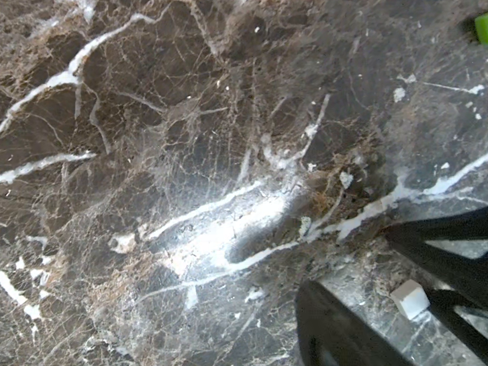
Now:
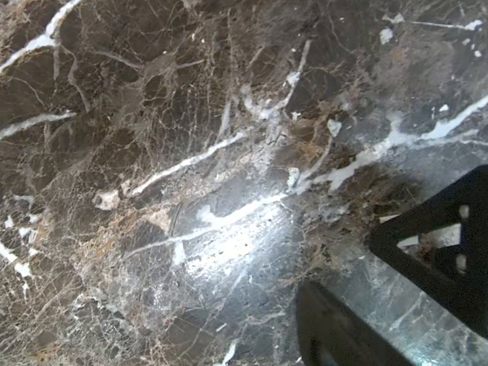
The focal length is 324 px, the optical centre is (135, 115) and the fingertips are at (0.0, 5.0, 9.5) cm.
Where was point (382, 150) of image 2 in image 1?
[387, 203]
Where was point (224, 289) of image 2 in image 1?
[233, 332]
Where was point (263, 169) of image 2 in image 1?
[278, 217]
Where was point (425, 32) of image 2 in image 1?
[434, 93]
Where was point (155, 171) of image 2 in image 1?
[172, 216]
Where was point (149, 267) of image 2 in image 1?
[162, 311]
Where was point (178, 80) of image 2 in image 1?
[200, 125]
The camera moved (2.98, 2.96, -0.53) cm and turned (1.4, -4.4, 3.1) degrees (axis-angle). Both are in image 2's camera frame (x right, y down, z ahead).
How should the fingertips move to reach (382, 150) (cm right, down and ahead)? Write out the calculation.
Match in image 1: (387, 203)
Lens distortion: small
Without the rotation = (387, 203) rotated by (-1.4, 4.4, -3.1) degrees = (437, 202)
Parallax in x = 437 - 382 = 55 px
Pixels from centre = 437 - 135 = 302 px
Depth = (focal length * move right - pixels from centre * move ahead) / parallax = (324 * 2.98 - 302 * (-0.53)) / 55 = (965.52 - (-160.06)) / 55 = 1125.58 / 55 = 20.5 cm
Right of the camera = (x - centre x) * depth / focal length = (382 - 135) * 20.5 / 324 = 15.6 cm
Down from the camera = (y - centre y) * depth / focal length = (150 - 115) * 20.5 / 324 = 2.2 cm
From the fingertips = (right, down, depth) - fingertips = (15.6, 2.2, 20.5) - (0.0, 5.0, 9.5) = (15.6, -2.8, 11.0) cm
Is that point where the fingertips would close? no
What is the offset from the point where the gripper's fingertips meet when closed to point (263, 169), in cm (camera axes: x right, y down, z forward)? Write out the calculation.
Match in image 1: (278, 217)
Lens distortion: small
Without the rotation = (278, 217) rotated by (-1.4, 4.4, -3.1) degrees = (316, 221)
Parallax in x = 316 - 263 = 53 px
Pixels from centre = 316 - 135 = 181 px
Depth = (focal length * move right - pixels from centre * move ahead) / parallax = (324 * 2.98 - 181 * (-0.53)) / 53 = (965.52 - (-95.93)) / 53 = 1061.45 / 53 = 20.0 cm
Right of the camera ≈ 8.0 cm
Down from the camera ≈ 3.1 cm
From the fingertips = (right, down, depth) - fingertips = (8.0, 3.1, 20.0) - (0.0, 5.0, 9.5) = (8.0, -1.9, 10.5) cm
Is that point where the fingertips would close? no
